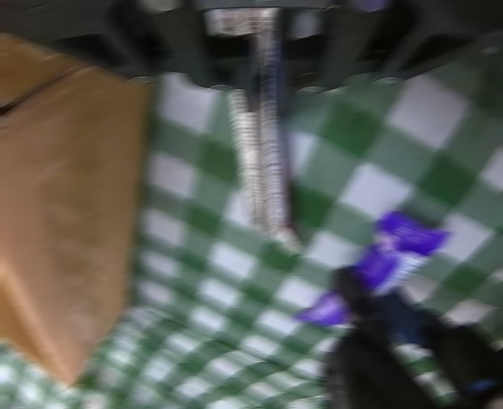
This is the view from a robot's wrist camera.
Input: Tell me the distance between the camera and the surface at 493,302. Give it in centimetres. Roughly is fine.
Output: It's 21 centimeters away.
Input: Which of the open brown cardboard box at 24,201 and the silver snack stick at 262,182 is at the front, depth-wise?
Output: Should be the open brown cardboard box.
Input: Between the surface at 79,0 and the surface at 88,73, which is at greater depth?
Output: The surface at 88,73 is the farther one.
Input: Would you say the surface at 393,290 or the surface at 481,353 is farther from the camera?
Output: The surface at 393,290, I'd say.
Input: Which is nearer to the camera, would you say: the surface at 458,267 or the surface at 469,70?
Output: Pretty sure it's the surface at 469,70.
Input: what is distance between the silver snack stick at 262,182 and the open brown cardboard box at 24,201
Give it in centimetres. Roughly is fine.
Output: roughly 11 centimeters
